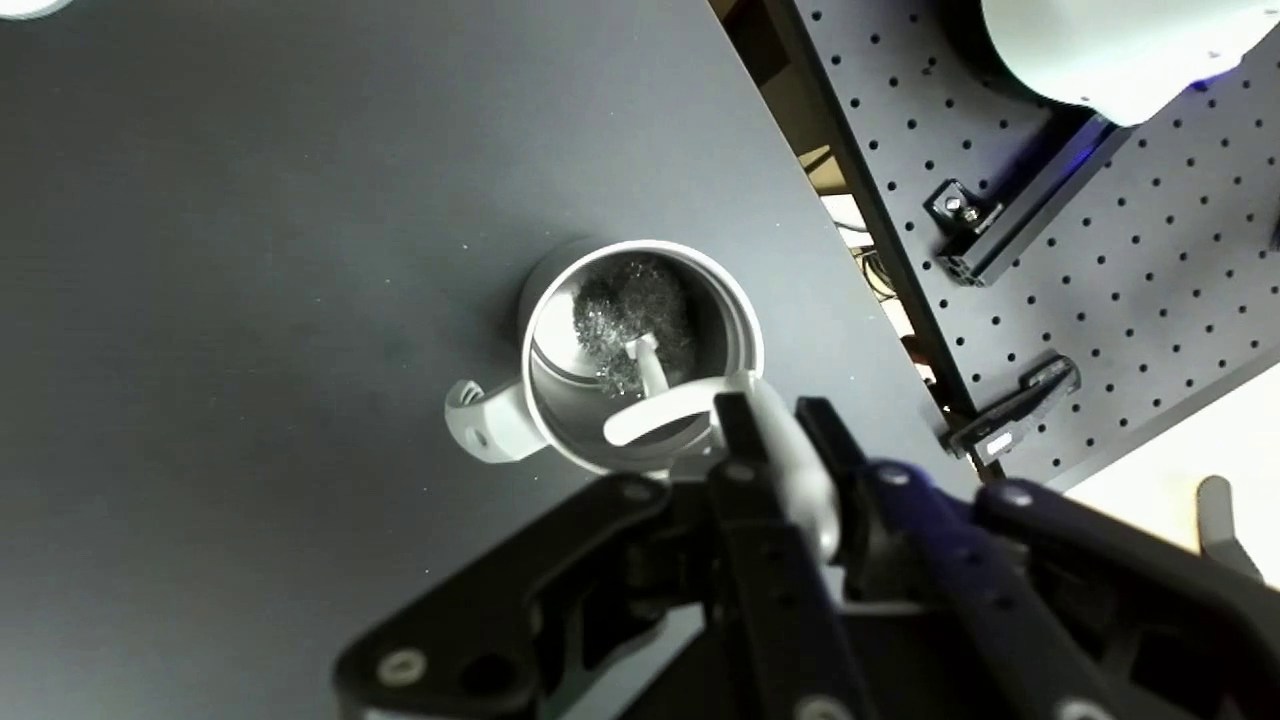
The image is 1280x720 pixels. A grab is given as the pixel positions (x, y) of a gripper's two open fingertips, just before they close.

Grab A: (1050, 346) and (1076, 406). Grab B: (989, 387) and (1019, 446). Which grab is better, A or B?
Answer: B

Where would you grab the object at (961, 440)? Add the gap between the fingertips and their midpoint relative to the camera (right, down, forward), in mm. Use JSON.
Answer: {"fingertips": [[1003, 371], [1028, 448]], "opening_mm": 62, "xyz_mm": [267, 33, 527]}

